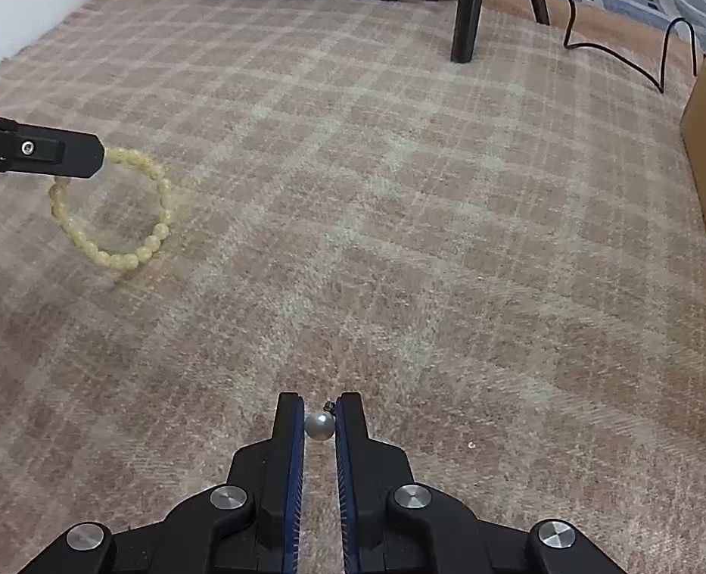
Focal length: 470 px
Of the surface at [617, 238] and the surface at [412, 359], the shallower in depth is the surface at [412, 359].
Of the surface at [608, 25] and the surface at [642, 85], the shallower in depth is the surface at [642, 85].
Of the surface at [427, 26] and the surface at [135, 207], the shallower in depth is the surface at [135, 207].
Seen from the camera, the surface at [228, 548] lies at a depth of 6.4 cm.
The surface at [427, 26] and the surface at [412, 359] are 29.9 cm apart.
